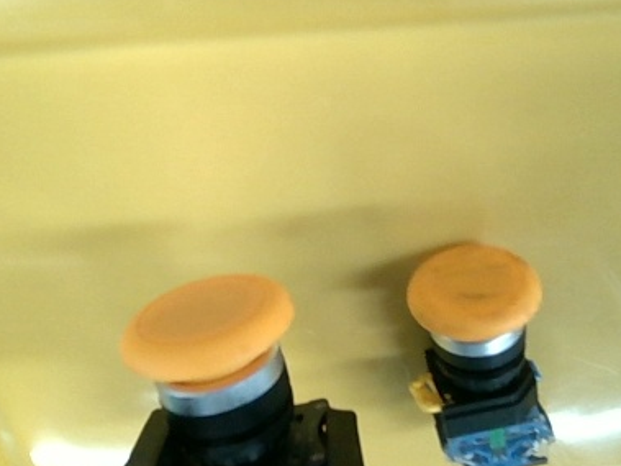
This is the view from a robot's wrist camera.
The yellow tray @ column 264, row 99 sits 18cm from the camera.
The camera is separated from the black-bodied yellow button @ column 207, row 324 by 15cm.
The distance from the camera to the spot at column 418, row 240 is 21cm.
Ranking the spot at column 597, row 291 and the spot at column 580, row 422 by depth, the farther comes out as the spot at column 580, row 422.
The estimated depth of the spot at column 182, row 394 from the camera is 14cm.
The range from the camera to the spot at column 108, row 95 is 17cm.
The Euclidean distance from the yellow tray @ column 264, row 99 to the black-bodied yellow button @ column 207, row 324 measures 7cm.
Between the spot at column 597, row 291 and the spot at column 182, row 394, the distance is 15cm.
